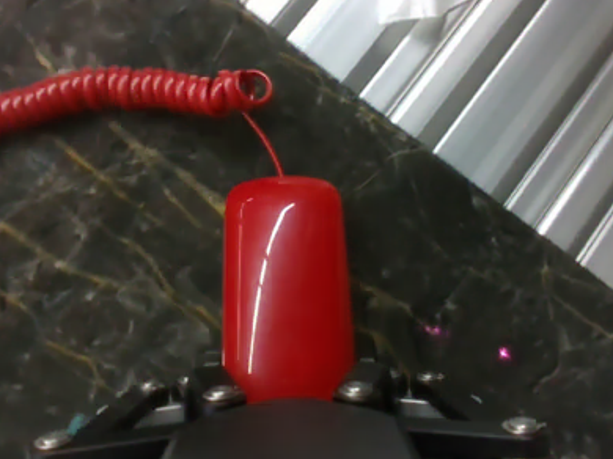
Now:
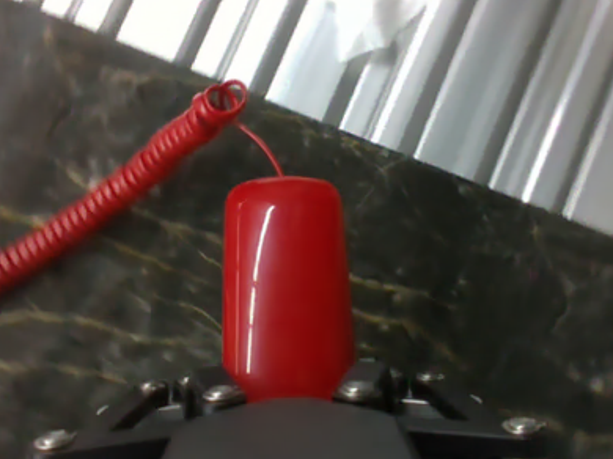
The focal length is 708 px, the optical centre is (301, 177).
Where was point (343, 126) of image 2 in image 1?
[365, 94]
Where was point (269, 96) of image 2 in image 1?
[292, 38]
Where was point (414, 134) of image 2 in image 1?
[441, 122]
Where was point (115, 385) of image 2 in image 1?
[17, 311]
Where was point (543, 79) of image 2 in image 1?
[591, 107]
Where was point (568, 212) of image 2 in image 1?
[583, 259]
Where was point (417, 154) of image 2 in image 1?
[438, 146]
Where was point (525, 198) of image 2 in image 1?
[542, 231]
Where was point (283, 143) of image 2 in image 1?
[294, 92]
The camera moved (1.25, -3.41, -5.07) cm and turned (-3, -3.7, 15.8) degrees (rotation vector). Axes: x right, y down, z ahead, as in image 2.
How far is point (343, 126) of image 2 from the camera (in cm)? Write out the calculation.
Same point in image 1: (365, 94)
Lens distortion: small
With the camera's turn undone = (365, 94) rotated by (3, 3.7, -15.8) degrees = (381, 35)
Parallax in y = 35 − 126 = -91 px
Pixels from centre = 35 − 177 = -142 px
Depth = (focal length × move down − pixels from centre × move ahead) ÷ parallax = (708 × (-3.41) − (-142) × (-5.07)) ÷ (-91) = (-2414.28 − 719.94) ÷ (-91) = -3134.22 ÷ (-91) = 34.4 cm
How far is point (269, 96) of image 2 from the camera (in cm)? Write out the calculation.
Same point in image 1: (292, 38)
Lens distortion: small
With the camera's turn undone = (292, 38) rotated by (3, 3.7, -15.8) degrees = (294, 1)
Parallax in y = 1 − 96 = -95 px
Pixels from centre = 1 − 177 = -176 px
Depth = (focal length × move down − pixels from centre × move ahead) ÷ parallax = (708 × (-3.41) − (-176) × (-5.07)) ÷ (-95) = (-2414.28 − 892.32) ÷ (-95) = -3306.6 ÷ (-95) = 34.8 cm
